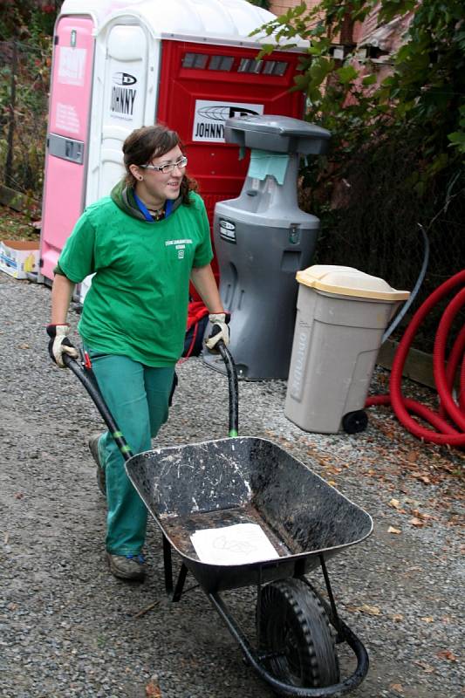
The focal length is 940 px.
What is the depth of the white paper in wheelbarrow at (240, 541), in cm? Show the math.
Edge pixels: (194, 550), (270, 540)
Actual size ≈ 29.2 cm
Size in the image = √((270 − 194)² + (550 − 540)²) = 77 px
Distance = focal length × actual size ÷ size in the image = 940 × 29.2 ÷ 77 = 356.5 cm
